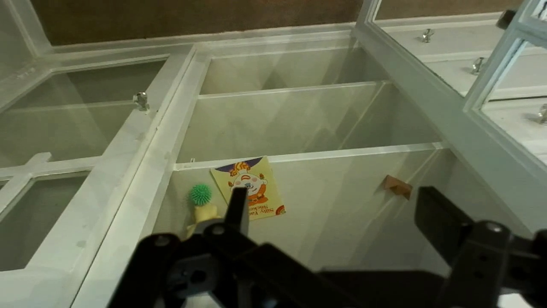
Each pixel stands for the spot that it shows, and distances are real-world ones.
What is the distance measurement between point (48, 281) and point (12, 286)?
35 millimetres

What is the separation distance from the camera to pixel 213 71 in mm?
1046

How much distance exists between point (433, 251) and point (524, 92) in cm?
36.5

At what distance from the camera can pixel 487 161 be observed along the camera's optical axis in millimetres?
420

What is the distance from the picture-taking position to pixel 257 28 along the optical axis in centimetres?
108.8

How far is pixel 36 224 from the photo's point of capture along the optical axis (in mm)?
433

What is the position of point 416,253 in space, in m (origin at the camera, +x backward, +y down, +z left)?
(-0.709, 0.218, -0.318)

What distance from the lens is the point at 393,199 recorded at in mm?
614

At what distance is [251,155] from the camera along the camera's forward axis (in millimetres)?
890

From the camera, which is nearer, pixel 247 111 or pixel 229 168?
pixel 229 168

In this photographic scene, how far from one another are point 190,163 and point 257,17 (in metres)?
0.70

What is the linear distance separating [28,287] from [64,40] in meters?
1.07

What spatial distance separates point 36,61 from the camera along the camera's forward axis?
1.04 meters

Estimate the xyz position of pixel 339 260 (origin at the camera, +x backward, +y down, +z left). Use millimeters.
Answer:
(-728, 242, -147)

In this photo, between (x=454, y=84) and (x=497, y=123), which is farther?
(x=454, y=84)

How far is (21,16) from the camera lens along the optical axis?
988 mm

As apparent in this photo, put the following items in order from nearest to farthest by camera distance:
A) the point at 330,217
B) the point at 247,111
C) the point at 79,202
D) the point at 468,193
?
the point at 79,202 < the point at 468,193 < the point at 330,217 < the point at 247,111

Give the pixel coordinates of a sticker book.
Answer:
(252,188)
